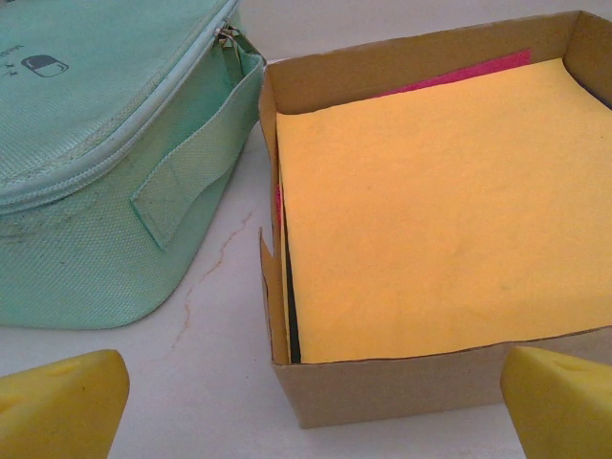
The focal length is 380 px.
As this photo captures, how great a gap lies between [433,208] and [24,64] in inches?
10.14

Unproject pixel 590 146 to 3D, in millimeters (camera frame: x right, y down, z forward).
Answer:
(156, -45, 204)

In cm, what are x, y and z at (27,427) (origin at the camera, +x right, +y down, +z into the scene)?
(-4.8, 3.4, 6.4)

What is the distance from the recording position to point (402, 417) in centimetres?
14.4

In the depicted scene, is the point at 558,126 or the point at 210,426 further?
the point at 558,126

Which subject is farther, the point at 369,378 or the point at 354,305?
the point at 354,305

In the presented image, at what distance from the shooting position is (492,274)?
0.161 meters

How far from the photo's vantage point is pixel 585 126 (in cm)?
21.5

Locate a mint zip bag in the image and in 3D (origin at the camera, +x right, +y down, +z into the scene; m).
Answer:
(97,163), at (-0.080, -0.025, 0.143)

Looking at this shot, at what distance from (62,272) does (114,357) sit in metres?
0.091

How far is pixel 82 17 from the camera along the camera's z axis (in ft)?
0.896

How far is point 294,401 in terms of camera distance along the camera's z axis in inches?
4.88

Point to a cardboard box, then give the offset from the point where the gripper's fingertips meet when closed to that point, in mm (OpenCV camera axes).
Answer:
(402,387), offset (29, 16, 26)

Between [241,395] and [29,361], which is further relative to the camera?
[29,361]

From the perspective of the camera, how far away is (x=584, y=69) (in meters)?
0.241

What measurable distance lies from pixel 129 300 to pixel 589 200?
0.227 metres

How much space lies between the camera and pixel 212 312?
190 millimetres

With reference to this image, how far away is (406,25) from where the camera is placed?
0.394 m

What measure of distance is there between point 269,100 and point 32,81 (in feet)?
0.443
